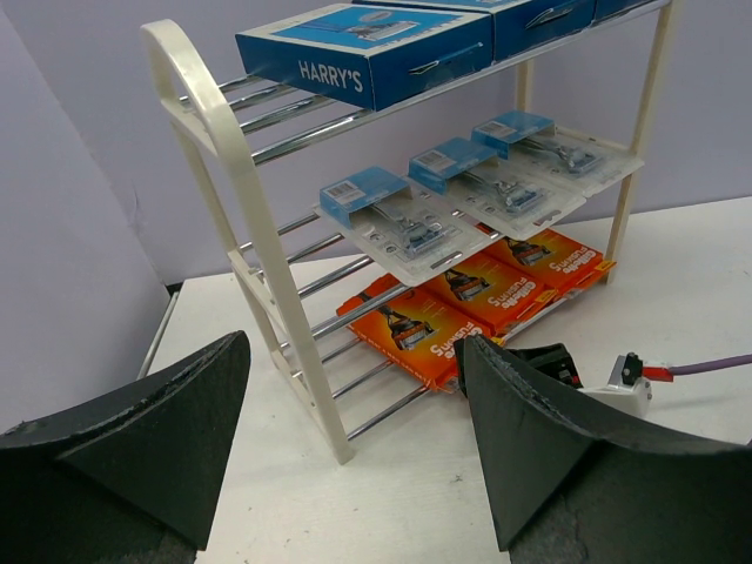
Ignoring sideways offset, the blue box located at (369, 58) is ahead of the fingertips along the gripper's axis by 198 mm.
